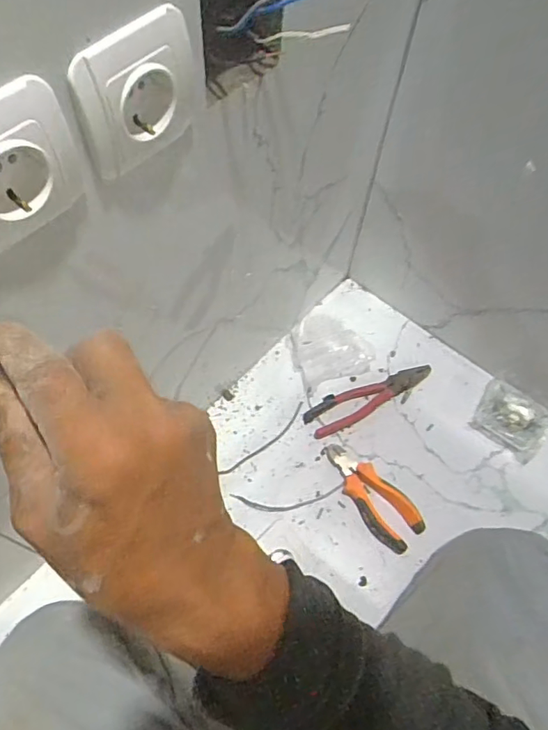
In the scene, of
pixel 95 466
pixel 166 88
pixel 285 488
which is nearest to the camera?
pixel 95 466

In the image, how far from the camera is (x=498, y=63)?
53.3 cm

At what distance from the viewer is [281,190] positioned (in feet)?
1.737

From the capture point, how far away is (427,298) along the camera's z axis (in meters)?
0.787

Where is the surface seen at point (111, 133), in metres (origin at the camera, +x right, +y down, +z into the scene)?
(-0.093, -0.132, 0.313)

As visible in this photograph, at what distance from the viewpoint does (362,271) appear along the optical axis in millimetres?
840

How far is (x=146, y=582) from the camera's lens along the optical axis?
20.7 cm

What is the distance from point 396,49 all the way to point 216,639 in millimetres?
547

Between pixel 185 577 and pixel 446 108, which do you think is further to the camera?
pixel 446 108

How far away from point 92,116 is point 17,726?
0.474m

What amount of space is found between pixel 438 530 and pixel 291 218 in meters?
0.421

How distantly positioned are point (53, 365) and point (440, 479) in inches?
24.20

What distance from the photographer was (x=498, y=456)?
0.729 metres

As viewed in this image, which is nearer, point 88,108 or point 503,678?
point 88,108

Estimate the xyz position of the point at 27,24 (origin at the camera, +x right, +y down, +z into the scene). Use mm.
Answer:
(-123, -170, 274)

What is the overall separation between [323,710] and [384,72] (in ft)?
1.806

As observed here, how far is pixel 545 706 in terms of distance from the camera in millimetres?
441

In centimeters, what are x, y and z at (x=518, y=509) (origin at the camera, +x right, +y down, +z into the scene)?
(32.0, 18.9, 69.6)

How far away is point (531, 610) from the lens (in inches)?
19.69

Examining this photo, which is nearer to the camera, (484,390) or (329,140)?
(329,140)

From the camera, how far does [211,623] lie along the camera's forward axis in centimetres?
21.9

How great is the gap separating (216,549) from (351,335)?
57.5cm

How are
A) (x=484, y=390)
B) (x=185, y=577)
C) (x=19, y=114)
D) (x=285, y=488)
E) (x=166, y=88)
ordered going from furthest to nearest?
(x=484, y=390) > (x=285, y=488) > (x=166, y=88) > (x=19, y=114) > (x=185, y=577)
